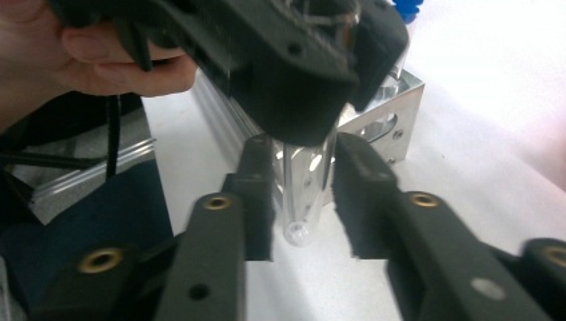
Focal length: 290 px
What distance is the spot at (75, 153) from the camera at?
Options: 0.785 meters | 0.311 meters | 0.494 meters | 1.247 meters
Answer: 1.247 meters
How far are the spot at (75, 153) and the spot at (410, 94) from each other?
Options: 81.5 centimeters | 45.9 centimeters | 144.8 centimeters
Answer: 144.8 centimeters
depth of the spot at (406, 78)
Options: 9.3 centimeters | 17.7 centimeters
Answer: 17.7 centimeters
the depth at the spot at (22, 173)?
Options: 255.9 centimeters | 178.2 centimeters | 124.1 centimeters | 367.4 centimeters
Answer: 124.1 centimeters
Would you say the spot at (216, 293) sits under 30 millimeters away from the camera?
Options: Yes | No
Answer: No
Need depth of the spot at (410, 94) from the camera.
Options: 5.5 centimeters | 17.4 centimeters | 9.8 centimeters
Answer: 17.4 centimeters
